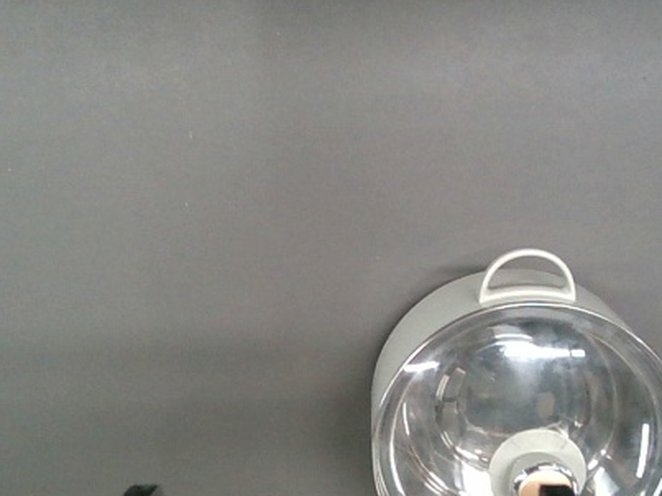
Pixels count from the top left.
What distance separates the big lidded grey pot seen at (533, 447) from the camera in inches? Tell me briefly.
16.9 inches from the camera.
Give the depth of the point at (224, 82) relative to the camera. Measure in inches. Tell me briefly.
22.6 inches or so.
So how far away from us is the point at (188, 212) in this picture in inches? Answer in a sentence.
I'd estimate 23.4 inches.
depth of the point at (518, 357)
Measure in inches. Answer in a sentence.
It's about 21.3 inches away.
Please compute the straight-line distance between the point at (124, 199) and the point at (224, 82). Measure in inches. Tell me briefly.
Around 5.5 inches, point to point.
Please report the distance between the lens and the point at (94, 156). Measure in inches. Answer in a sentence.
The point at (94, 156) sits about 23.4 inches away.
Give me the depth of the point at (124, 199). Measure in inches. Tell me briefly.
Around 23.5 inches.
